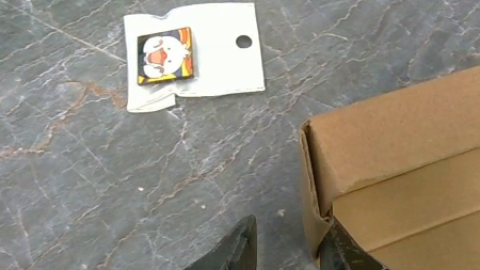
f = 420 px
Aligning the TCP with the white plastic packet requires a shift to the left.
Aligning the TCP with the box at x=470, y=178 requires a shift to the right.
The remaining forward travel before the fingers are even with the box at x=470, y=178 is 0.034 meters.
